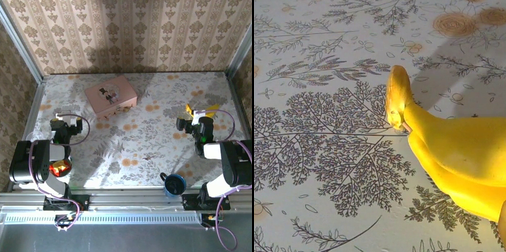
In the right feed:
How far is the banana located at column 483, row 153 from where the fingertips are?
67 mm
